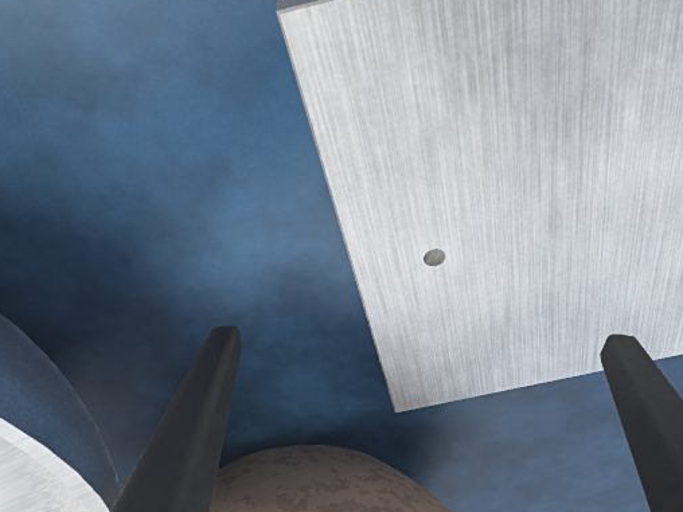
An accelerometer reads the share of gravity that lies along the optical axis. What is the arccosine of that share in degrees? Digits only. 39
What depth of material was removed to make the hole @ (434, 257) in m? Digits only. 0.004
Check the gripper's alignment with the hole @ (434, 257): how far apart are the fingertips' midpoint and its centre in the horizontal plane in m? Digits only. 0.007
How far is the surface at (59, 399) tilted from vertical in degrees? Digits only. 25
